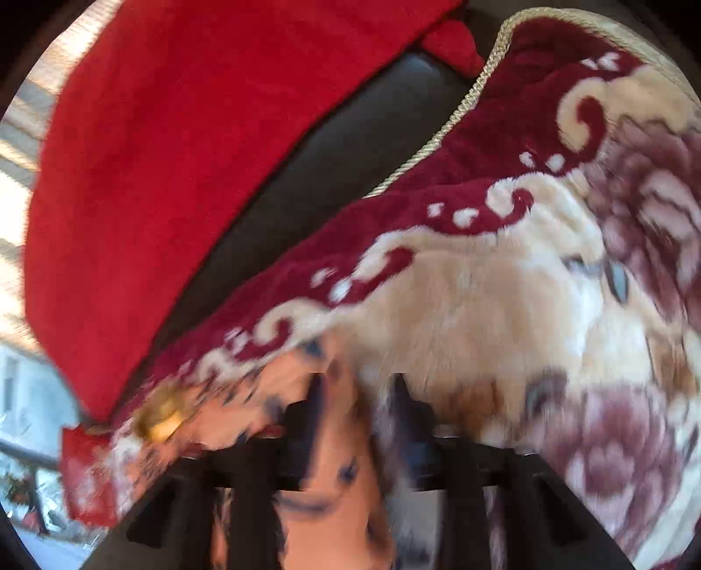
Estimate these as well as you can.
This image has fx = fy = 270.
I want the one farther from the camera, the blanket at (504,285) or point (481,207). Point (481,207).
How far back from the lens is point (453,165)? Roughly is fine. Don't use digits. One hundred eighty-six millimetres.
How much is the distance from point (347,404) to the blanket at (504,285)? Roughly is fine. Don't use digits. One hundred six millimetres.
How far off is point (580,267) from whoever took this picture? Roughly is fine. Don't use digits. One hundred thirteen millimetres.
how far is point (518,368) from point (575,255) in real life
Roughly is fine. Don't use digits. Seventy-six millimetres.
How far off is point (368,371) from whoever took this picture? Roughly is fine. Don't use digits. One hundred forty-nine millimetres.
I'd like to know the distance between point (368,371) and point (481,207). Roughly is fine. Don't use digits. One hundred thirty millimetres.
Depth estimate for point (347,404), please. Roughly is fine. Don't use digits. One hundred thirty millimetres.
